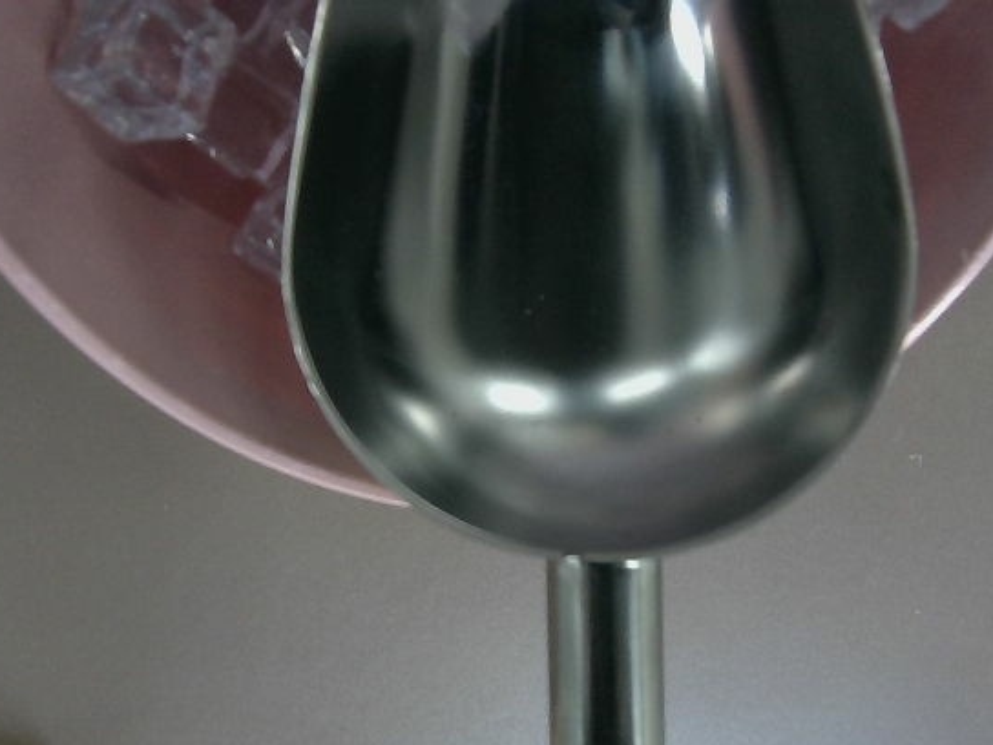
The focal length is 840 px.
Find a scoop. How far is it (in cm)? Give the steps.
Location: (599, 236)
Edge pixels: (344, 438), (846, 438)
Span in pixels = 846 - 344 = 502 px
Actual span ≈ 7.2 cm
Depth = focal length * actual span / span in pixels = 840 * 7.2 / 502 = 12.0 cm
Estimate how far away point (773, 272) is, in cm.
11.8
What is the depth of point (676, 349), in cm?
11.6
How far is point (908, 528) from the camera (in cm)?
29.6
